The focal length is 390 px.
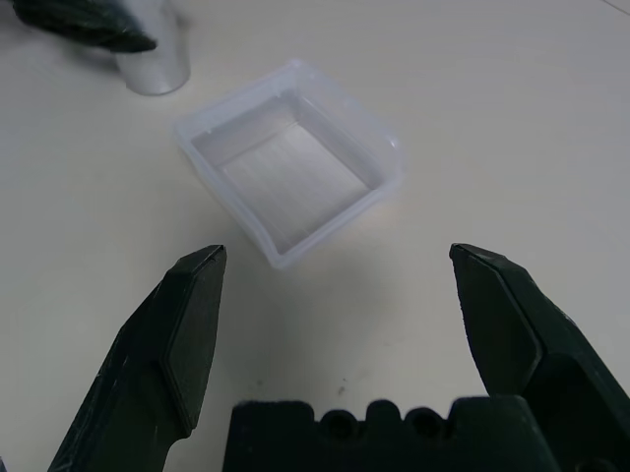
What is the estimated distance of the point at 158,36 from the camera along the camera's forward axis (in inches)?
10.84

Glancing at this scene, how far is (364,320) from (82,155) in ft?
0.74

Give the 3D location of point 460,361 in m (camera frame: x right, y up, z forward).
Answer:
(0.079, -0.066, 0.203)

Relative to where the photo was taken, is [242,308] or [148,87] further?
[148,87]

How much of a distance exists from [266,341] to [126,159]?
16.5cm

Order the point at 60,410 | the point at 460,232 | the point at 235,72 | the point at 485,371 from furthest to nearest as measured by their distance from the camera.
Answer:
the point at 235,72 → the point at 460,232 → the point at 60,410 → the point at 485,371

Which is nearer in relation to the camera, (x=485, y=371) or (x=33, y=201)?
(x=485, y=371)

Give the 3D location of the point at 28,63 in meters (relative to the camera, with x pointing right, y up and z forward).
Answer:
(-0.238, 0.146, 0.328)

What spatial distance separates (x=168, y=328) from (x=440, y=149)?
0.25 m

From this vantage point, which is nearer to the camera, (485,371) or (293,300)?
(485,371)

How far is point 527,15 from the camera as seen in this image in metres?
0.38

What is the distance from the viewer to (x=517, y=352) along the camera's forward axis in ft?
0.28

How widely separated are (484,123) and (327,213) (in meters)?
0.15

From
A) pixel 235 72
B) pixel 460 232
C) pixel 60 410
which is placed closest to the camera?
pixel 60 410

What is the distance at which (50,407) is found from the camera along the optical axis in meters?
0.19

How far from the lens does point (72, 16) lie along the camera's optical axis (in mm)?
261

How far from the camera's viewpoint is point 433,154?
0.915ft

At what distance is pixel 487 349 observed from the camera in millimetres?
98

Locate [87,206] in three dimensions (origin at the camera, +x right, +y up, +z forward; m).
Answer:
(-0.143, 0.019, 0.250)

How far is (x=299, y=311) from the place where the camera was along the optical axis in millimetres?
216

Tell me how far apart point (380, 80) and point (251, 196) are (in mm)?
157

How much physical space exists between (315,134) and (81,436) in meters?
0.25

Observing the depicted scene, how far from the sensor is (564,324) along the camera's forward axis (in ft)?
0.27
